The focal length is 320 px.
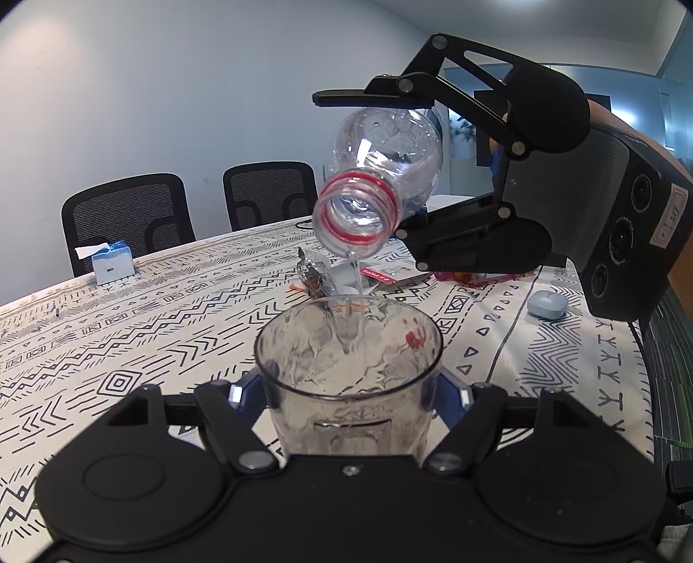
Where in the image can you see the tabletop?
[130, 346]

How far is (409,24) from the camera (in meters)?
2.516

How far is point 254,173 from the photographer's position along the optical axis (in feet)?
4.099

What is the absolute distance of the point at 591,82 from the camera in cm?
209.7

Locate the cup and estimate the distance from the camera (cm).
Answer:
(348, 372), 15.0 cm

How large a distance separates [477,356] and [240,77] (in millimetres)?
1972

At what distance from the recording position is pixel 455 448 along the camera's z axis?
6.4 centimetres

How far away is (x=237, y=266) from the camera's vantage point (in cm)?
60.5

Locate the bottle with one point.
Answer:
(390, 156)

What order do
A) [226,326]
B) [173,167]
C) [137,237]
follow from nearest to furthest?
[226,326], [137,237], [173,167]

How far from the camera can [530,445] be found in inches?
2.34

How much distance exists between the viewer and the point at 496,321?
0.333 meters

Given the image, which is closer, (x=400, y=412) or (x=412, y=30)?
(x=400, y=412)

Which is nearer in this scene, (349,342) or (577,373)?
(349,342)

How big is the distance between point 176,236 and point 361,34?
2352 mm

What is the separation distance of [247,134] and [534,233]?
1.875 m

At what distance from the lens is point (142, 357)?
0.947ft

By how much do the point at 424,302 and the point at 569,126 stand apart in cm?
28.6

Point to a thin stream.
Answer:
(356,281)

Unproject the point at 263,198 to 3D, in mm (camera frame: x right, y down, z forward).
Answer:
(-370, -383, 1298)

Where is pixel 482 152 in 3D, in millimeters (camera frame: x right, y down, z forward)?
(1421, -1491, 3112)
